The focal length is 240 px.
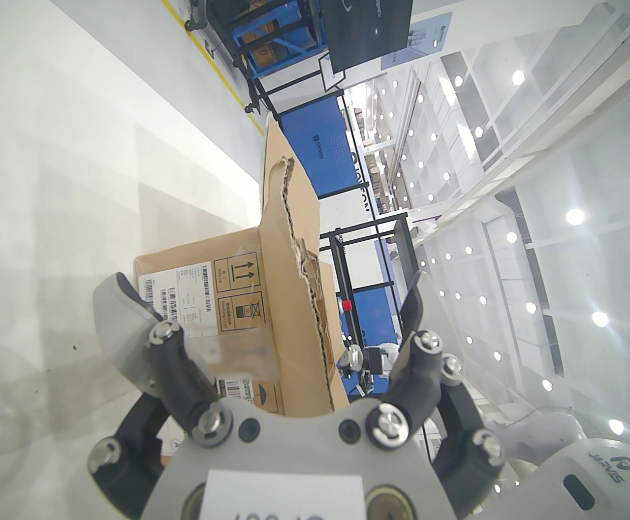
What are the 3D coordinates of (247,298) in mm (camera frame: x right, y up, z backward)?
(-48, -30, -212)

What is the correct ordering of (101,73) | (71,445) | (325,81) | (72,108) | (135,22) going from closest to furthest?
(71,445) → (72,108) → (101,73) → (135,22) → (325,81)

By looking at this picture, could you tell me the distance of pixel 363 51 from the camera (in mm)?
2400

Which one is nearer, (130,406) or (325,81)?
(130,406)

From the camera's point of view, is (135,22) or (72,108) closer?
(72,108)

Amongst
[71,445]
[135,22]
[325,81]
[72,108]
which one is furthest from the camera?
[325,81]

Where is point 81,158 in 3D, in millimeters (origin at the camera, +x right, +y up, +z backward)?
(-220, 106, -221)

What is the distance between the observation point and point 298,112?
3665mm

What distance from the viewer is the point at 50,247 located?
185mm

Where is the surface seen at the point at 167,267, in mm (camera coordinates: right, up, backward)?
(-139, -3, -242)

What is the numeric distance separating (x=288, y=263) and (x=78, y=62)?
1.063 feet

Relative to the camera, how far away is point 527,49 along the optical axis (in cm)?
274.2

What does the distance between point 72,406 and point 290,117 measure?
429.1 cm

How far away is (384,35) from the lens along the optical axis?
2.264 metres

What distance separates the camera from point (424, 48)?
2.968 m

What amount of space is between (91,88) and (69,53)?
0.038m

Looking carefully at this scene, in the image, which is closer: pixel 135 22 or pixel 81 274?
pixel 81 274

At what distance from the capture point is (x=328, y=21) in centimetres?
199.7

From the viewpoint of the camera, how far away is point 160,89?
129.3 centimetres

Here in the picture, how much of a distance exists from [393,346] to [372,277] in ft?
8.779

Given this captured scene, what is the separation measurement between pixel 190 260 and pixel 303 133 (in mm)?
3960

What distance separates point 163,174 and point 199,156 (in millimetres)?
125

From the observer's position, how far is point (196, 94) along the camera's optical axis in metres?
1.661
